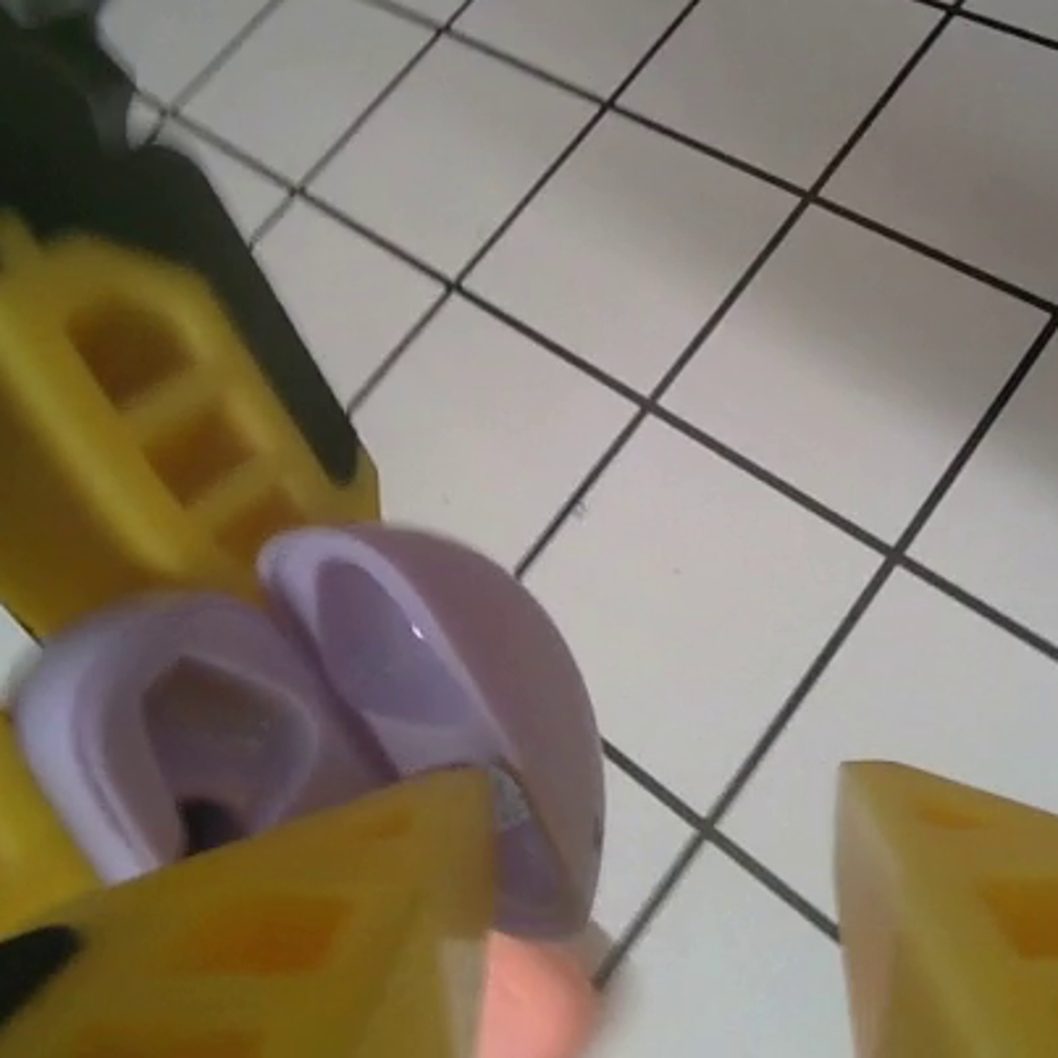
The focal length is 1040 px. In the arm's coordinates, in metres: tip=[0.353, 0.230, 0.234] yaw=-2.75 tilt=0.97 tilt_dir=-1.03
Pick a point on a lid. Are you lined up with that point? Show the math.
Lid: at (473, 715)
Where the gripper would land, going straight down: (830, 929)
Error right in the image ≈ -0.014 m
Error up in the image ≈ 0.008 m
Image right, in the arm's axes = (cos(yaw), sin(yaw)) = (cos(-2.75), sin(-2.75)) = (-0.924, -0.382)
Image up, in the arm's axes = (-sin(yaw), cos(yaw)) = (0.382, -0.924)
Move = error right × image right + error up × image up = -0.014 × (-0.924, -0.382) + 0.008 × (0.382, -0.924) = (0.016, -0.002) m
Target = tip + move = (0.353, 0.230) + (0.016, -0.002) = (0.369, 0.228) m
Distance to move = √(0.016² + (-0.002)²) = 0.016 m
Lined up (within 0.02 m)? 0.016 < 0.02, so yes
